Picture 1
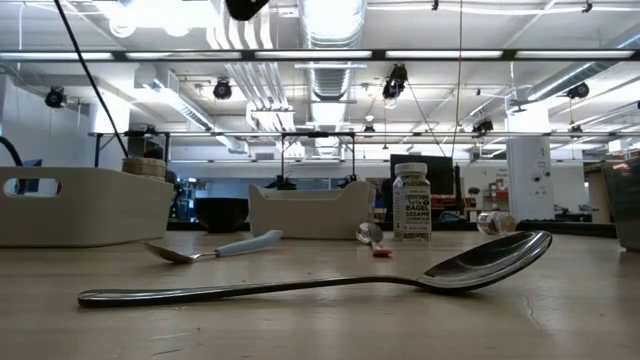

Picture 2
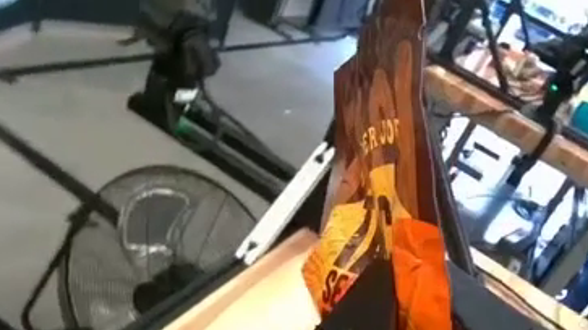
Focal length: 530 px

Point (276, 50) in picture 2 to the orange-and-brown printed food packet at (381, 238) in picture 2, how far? 3787 mm
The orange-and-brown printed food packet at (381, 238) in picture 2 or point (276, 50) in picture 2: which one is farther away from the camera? point (276, 50) in picture 2
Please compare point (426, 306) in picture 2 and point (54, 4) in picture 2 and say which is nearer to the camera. point (426, 306) in picture 2
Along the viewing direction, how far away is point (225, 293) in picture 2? 487 mm
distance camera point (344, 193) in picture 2 126 mm
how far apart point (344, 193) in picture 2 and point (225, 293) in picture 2 384 mm
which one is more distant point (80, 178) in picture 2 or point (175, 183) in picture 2 point (80, 178) in picture 2
